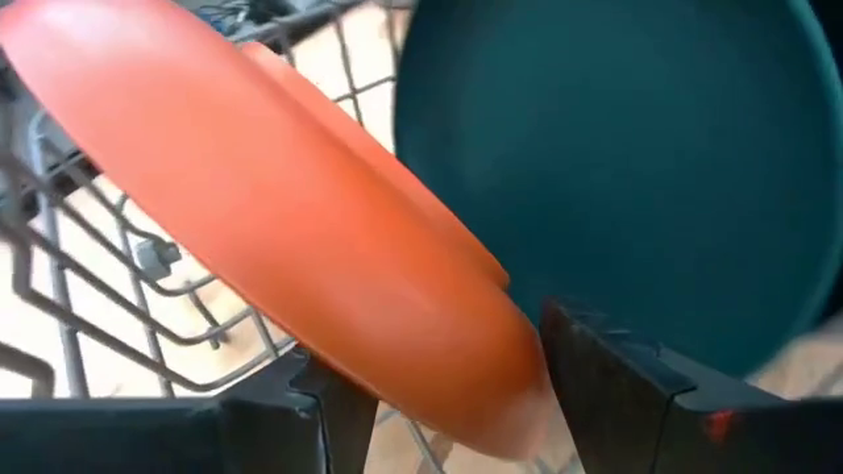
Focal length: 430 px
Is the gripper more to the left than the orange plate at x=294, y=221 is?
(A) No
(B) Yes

(A) No

